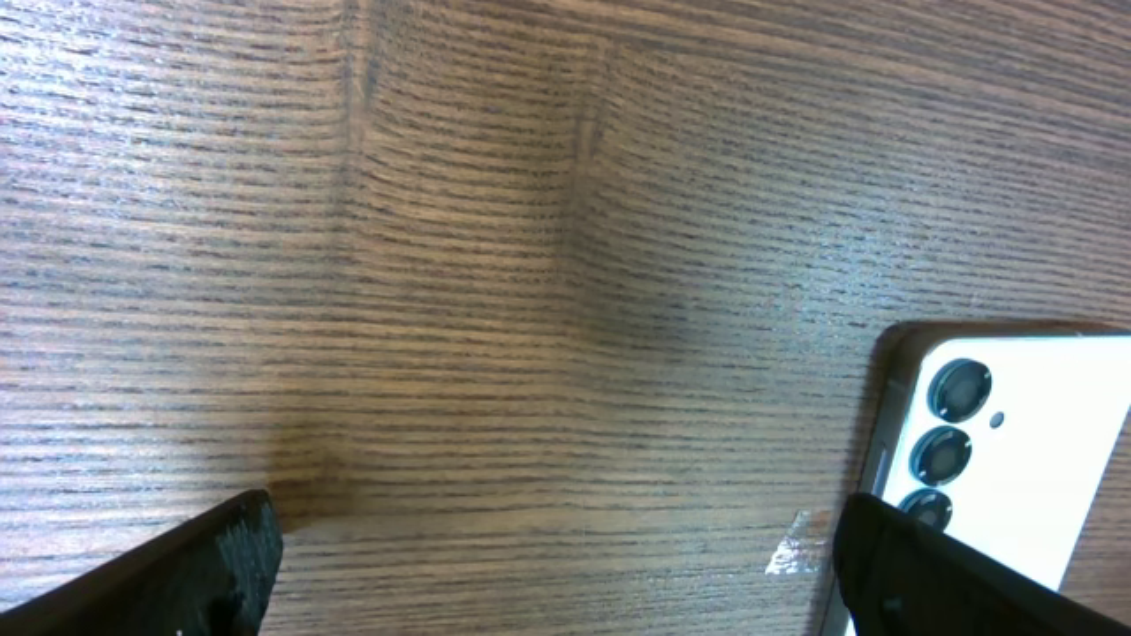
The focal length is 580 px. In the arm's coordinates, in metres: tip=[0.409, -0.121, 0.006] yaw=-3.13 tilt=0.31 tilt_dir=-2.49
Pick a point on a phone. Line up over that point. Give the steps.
Phone: at (1008, 403)
Spot straight below the gripper: (539, 470)
Gap right in the picture: about 0.108 m
Gap up in the picture: about 0.006 m
Picture right, in the arm's axes = (cos(yaw), sin(yaw)) = (cos(-3.13), sin(-3.13)) = (-1.000, -0.012)
Picture up, in the arm's axes = (-sin(yaw), cos(yaw)) = (0.012, -1.000)
Move = gap right * picture right + gap up * picture up = 0.108 * (-1.000, -0.012) + 0.006 * (0.012, -1.000) = (-0.108, -0.007) m
New position = tip + move = (0.409, -0.121) + (-0.108, -0.007) = (0.301, -0.128) m
Length of the move = sqrt((-0.108)^2 + (-0.007)^2) = 0.108 m
Already lined up (within 0.02 m)? 0.108 >= 0.02, so no
